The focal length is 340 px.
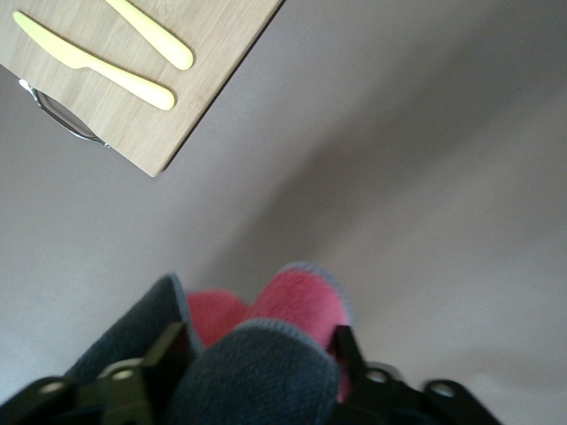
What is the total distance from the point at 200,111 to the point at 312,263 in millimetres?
229

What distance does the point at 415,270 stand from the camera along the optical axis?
0.435m

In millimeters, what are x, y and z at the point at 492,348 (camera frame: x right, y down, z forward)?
(288, 188, 474)

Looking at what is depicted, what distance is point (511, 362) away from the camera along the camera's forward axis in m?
0.481

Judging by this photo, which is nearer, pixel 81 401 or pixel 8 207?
pixel 81 401

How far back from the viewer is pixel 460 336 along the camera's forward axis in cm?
47.2

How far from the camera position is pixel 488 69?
0.332m

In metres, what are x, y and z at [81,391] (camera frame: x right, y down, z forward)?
(-0.066, 0.057, 0.109)

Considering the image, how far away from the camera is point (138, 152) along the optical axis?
0.389m

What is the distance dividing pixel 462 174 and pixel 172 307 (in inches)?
13.31

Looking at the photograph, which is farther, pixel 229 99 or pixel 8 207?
pixel 8 207

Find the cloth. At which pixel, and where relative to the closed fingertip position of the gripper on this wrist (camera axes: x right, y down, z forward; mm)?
[267,355], offset (4, -11, -47)

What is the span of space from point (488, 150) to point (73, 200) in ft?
1.640

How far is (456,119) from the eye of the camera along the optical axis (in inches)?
13.94

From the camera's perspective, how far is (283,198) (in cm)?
41.1

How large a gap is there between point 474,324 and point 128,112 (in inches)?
19.98

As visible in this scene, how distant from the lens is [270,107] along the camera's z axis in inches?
14.47

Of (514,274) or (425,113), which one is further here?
(514,274)
